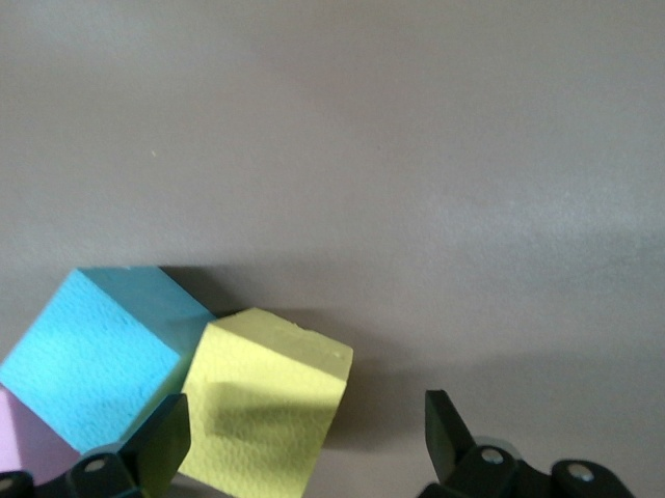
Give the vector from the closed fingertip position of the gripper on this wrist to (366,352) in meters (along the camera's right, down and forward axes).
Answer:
(0.028, -0.005, 0.052)

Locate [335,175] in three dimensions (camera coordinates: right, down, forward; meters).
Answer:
(0.000, -0.041, 0.220)

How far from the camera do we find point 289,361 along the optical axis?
0.157 meters

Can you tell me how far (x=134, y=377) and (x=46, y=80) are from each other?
196 mm

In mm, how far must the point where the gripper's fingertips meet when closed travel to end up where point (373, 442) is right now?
74

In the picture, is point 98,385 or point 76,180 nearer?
point 98,385

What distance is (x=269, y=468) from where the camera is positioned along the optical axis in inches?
6.13

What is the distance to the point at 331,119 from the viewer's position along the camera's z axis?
221mm

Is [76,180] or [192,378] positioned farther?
[76,180]

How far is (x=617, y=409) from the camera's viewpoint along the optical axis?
0.203 m

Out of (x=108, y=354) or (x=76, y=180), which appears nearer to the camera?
(x=108, y=354)

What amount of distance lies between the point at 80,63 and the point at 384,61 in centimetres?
18.0

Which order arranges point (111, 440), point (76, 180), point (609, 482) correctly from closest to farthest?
point (609, 482), point (111, 440), point (76, 180)

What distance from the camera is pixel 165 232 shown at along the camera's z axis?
0.229 meters

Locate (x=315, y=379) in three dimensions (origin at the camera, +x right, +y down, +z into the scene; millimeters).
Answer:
(-8, 50, 156)

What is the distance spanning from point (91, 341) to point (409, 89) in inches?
7.69

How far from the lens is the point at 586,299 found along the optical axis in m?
0.206

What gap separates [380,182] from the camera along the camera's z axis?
0.218 metres

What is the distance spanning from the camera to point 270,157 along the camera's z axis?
0.224 m

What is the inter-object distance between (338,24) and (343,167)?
3.19 inches

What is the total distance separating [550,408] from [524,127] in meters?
0.148

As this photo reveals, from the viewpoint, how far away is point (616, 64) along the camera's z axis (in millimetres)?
207

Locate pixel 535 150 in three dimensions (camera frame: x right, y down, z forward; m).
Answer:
(0.106, -0.053, 0.210)

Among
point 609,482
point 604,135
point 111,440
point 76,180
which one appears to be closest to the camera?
point 609,482

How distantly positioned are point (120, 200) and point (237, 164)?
2.88 inches

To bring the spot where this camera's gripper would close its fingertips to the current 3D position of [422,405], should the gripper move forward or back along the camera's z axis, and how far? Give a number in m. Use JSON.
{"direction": "forward", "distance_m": 0.049}

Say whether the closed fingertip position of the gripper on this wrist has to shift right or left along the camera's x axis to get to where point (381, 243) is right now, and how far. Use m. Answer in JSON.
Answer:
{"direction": "right", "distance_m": 0.036}
